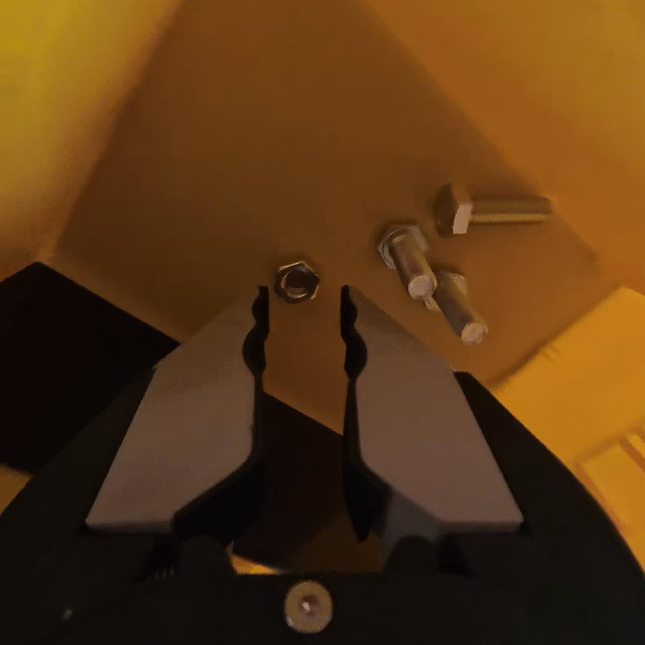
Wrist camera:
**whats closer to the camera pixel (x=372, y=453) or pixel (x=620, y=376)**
The closer one is pixel (x=372, y=453).

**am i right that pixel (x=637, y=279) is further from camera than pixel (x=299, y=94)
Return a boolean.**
true

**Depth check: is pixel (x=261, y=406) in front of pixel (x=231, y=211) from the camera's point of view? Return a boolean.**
true

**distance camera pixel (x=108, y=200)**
0.139 metres.

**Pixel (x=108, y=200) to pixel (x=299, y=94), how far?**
Close to 0.074 metres.

